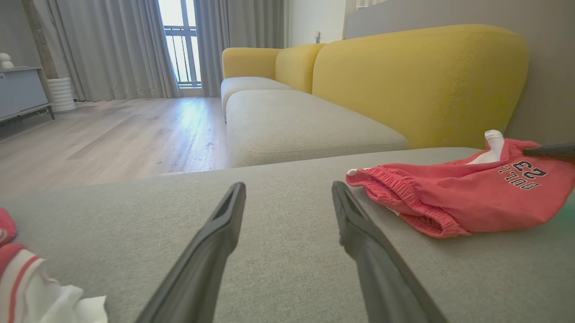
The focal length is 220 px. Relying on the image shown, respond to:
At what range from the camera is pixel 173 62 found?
3196 mm

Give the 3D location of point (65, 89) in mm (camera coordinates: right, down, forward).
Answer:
(-2438, -892, 2287)

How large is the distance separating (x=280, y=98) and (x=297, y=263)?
3.337ft

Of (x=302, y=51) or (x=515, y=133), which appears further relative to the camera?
(x=302, y=51)

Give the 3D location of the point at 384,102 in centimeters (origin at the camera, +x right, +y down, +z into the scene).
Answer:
(38.7, -27.6, 87.2)

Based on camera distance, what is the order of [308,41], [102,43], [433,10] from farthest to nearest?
[102,43], [308,41], [433,10]

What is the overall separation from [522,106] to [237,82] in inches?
70.83

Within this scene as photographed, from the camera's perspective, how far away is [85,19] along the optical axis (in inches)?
103.34

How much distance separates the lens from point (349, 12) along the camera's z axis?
63.74 inches

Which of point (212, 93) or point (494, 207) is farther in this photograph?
point (212, 93)

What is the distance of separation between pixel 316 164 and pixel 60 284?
0.364 m

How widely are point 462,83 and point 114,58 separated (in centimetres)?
387.6

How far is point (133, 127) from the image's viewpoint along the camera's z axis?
1900 millimetres

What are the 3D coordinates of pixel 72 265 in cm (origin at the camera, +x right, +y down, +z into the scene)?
(-20.2, 8.9, 19.5)

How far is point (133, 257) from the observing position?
0.670 ft

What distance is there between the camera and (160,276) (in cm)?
18.8

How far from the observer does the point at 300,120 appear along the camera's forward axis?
745 millimetres

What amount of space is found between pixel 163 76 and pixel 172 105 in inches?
30.43

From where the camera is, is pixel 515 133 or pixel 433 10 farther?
pixel 433 10

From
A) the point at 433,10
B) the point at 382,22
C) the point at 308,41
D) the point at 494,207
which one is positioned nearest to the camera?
the point at 494,207

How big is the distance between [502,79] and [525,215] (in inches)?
24.35

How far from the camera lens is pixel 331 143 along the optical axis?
0.629 metres

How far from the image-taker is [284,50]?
2.368 metres
